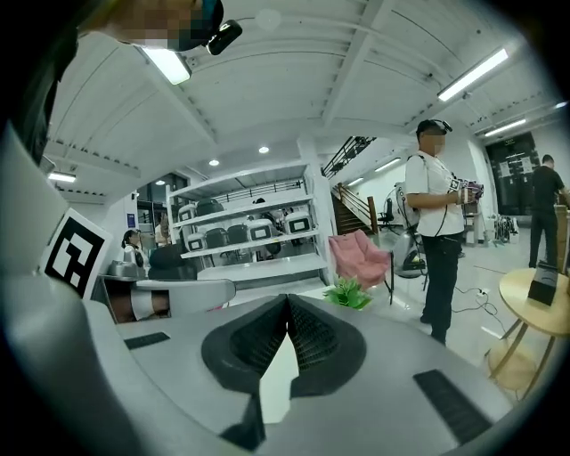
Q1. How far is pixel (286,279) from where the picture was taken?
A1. 2.38 m

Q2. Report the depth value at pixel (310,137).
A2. 2.05 m

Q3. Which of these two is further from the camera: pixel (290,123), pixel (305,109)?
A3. Pixel (290,123)

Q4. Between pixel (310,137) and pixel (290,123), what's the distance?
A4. 0.44 m

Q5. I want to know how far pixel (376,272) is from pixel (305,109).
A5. 2.61 m

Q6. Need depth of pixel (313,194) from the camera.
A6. 1.57 m

